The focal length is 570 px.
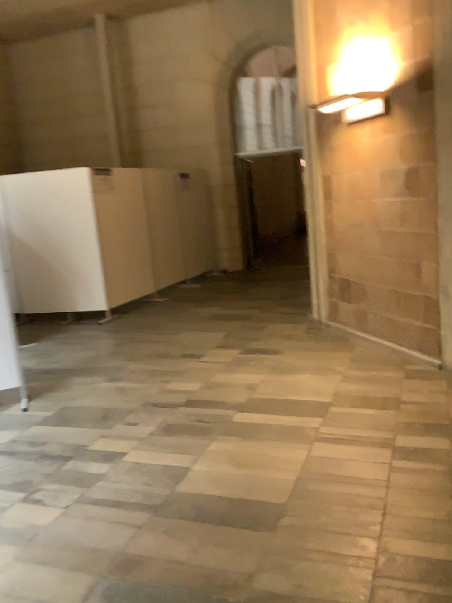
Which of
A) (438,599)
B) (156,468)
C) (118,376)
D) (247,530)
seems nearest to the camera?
(438,599)

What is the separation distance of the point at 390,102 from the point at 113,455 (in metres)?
3.31

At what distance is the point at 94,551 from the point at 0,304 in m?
2.40

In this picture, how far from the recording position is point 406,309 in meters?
4.67

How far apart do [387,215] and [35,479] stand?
3285mm

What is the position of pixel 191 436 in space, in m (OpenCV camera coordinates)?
(-0.22, 0.84, 3.58)

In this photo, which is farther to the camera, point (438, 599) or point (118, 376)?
point (118, 376)

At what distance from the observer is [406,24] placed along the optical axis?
417 cm

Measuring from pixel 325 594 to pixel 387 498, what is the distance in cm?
72

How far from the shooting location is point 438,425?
346 centimetres

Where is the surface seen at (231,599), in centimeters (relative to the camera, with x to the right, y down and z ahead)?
(2, 111, 215)

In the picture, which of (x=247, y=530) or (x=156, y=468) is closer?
(x=247, y=530)

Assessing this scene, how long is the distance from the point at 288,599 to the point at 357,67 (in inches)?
157

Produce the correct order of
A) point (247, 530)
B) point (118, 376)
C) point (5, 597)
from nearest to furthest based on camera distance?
point (5, 597)
point (247, 530)
point (118, 376)

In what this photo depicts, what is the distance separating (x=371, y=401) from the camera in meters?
3.91

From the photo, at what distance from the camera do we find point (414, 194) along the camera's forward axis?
4.36 m

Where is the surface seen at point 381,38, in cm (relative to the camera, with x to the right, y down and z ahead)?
(122, -205, 439)

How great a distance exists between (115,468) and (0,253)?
207cm

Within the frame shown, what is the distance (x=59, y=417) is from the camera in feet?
13.3

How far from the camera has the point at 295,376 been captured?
4.50 m

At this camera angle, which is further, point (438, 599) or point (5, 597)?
point (5, 597)

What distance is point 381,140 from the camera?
15.1 feet

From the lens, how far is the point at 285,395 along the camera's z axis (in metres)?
4.13
